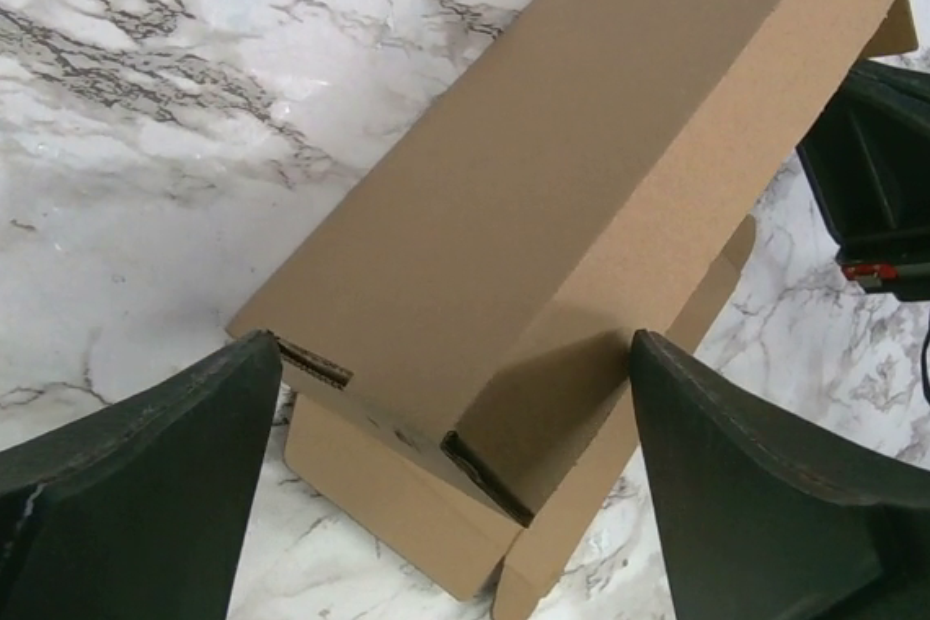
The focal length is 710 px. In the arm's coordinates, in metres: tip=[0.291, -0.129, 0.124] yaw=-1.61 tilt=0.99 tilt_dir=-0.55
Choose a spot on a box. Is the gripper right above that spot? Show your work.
Box: at (539, 232)
Where the gripper would land: (450, 345)
Error right in the image: about 0.025 m
Error up in the image: about 0.023 m
Image right, in the arm's axes = (cos(yaw), sin(yaw)) = (cos(-1.61), sin(-1.61)) = (-0.039, -0.999)
Image up, in the arm's axes = (-sin(yaw), cos(yaw)) = (0.999, -0.039)
Move = error right * image right + error up * image up = 0.025 * (-0.039, -0.999) + 0.023 * (0.999, -0.039) = (0.022, -0.026) m
Goal = tip + move = (0.291, -0.129) + (0.022, -0.026) = (0.313, -0.155) m
Distance to move = sqrt(0.022^2 + (-0.026)^2) = 0.034 m
Lined up (within 0.02 m)? 0.034 >= 0.02, so no
